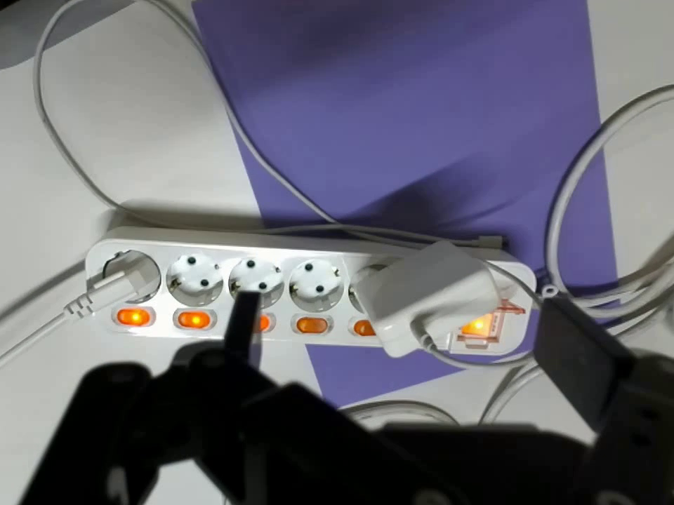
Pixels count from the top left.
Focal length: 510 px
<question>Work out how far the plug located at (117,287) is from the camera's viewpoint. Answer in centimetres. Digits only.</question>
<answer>32.3</answer>
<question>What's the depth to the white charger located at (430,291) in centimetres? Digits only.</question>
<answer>29.8</answer>
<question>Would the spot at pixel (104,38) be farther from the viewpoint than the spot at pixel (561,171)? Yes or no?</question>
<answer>No.</answer>
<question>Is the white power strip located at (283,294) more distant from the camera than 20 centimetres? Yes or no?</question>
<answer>Yes.</answer>
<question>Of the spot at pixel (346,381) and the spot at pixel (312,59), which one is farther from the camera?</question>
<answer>spot at pixel (346,381)</answer>
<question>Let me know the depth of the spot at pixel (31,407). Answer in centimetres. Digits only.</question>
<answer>40.7</answer>
